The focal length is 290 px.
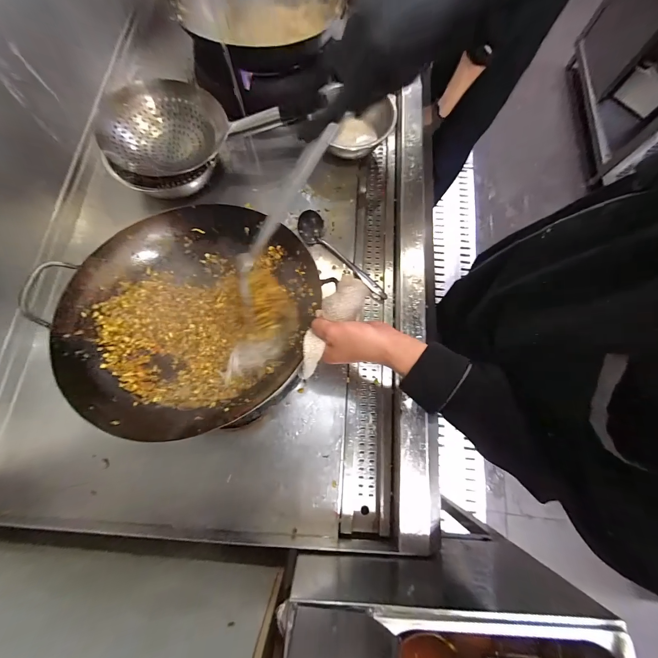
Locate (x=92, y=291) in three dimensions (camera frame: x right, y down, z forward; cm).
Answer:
(-38.7, -6.1, 46.8)

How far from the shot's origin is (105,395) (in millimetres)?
408

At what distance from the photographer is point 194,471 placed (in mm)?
529

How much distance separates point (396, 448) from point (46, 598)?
0.58 meters

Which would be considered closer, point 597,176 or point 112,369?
point 112,369

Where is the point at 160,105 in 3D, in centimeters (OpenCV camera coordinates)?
(-38.1, -50.4, 64.6)

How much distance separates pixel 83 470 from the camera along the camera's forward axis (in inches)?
21.11

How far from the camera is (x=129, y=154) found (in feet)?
1.97

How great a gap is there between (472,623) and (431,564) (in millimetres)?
125

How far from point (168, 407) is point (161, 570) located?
0.28 metres

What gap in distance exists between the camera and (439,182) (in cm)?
106.5

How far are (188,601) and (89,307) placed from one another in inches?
18.36

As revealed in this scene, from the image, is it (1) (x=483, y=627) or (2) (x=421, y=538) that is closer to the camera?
(1) (x=483, y=627)

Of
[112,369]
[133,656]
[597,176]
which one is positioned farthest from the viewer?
[597,176]

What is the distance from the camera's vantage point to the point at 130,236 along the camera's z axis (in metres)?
0.50

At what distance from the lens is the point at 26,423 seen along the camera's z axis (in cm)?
58.3

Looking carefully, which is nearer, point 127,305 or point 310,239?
point 127,305

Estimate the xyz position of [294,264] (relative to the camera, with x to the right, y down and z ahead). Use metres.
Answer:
(-0.062, -0.114, 0.506)

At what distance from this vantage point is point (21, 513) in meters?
0.49

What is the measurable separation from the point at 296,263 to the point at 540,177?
2.23 m

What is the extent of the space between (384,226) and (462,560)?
0.68 metres

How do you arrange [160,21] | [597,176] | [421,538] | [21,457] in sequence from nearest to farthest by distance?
[421,538] < [21,457] < [160,21] < [597,176]

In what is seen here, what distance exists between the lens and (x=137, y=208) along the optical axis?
2.436ft
